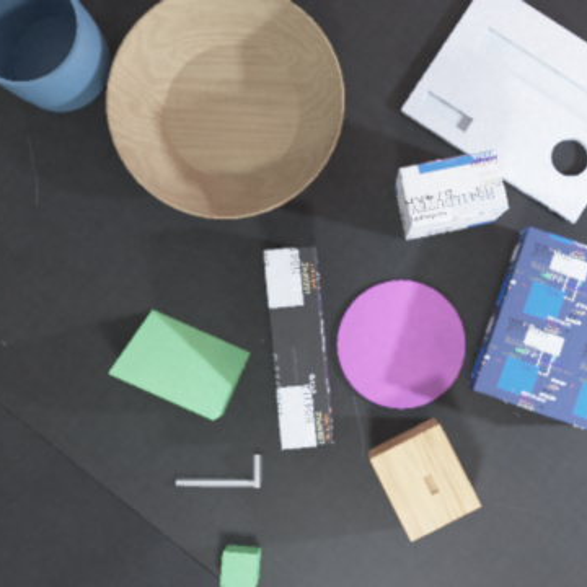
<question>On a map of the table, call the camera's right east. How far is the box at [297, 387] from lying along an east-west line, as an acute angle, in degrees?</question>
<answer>85 degrees.</answer>
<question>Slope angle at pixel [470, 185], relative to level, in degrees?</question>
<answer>0 degrees.</answer>
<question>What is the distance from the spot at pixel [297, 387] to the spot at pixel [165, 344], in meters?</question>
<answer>0.11 meters.</answer>
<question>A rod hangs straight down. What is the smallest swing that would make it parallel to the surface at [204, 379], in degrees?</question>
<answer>44 degrees.</answer>
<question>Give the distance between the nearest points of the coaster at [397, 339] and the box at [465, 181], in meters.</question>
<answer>0.03 meters.</answer>
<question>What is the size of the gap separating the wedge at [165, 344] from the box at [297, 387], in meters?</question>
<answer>0.02 meters.</answer>
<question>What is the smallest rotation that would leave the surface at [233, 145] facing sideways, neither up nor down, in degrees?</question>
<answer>90 degrees.</answer>
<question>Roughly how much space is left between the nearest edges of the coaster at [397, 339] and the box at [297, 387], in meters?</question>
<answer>0.01 meters.</answer>
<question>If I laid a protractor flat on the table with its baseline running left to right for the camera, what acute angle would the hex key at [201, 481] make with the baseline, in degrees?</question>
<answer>1 degree.</answer>
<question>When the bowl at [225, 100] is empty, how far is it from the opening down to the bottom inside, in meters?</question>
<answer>0.04 meters.</answer>
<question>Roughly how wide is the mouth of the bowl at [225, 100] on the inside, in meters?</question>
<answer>0.17 meters.</answer>
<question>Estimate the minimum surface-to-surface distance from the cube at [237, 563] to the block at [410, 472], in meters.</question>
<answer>0.11 meters.</answer>
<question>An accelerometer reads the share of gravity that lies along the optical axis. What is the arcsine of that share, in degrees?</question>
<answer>86 degrees.</answer>
